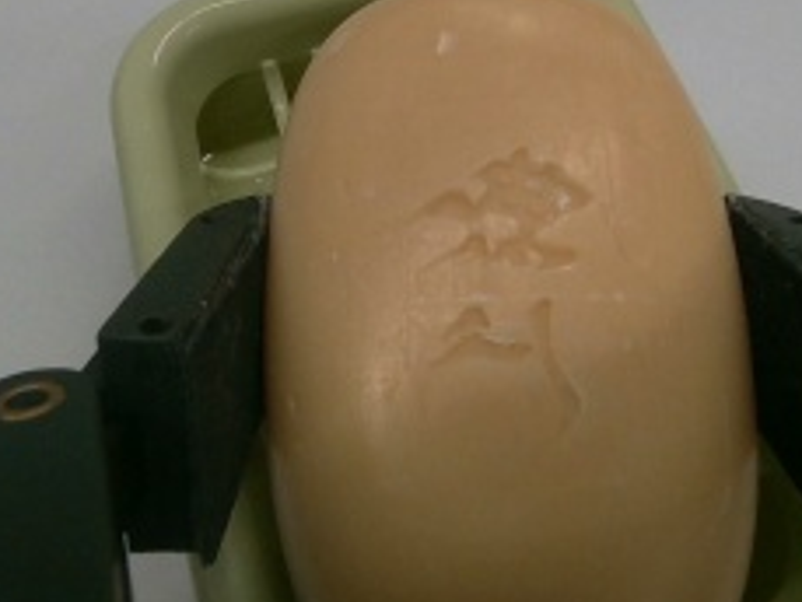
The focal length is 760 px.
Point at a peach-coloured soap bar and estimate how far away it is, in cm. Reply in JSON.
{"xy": [513, 432], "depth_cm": 7.1}
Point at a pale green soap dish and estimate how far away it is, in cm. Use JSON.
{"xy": [211, 68], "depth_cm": 12.4}
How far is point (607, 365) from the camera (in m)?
0.073
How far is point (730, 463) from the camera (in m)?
0.076
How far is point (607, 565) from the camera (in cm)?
7.0
